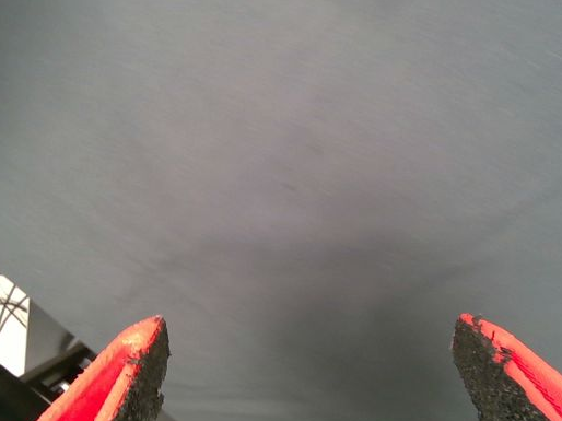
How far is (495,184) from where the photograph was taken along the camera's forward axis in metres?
0.198

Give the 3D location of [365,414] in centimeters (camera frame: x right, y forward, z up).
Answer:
(4.6, 22.3, -11.1)

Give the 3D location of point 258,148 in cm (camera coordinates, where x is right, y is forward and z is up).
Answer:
(-1.1, 21.2, 3.1)

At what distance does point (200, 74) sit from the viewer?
0.212 metres

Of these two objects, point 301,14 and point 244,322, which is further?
point 244,322

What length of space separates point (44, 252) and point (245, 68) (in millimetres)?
152

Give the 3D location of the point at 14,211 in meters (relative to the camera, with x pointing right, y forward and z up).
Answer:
(-0.152, 0.236, -0.001)

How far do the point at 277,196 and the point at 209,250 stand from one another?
0.154 ft

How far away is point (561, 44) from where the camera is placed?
0.625 feet

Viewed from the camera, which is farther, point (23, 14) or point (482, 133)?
point (23, 14)

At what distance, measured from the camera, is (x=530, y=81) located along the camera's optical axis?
0.193m

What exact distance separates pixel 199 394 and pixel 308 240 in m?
0.111

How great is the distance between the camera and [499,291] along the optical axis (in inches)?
8.06

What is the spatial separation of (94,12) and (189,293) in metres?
0.153

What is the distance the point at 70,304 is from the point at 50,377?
1.365 feet

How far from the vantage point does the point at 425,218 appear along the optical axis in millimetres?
205

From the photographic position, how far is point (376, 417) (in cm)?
22.3

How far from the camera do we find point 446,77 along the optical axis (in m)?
0.198

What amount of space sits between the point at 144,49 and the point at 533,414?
216 millimetres

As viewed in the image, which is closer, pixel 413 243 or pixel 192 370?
pixel 413 243

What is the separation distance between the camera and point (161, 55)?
0.701ft
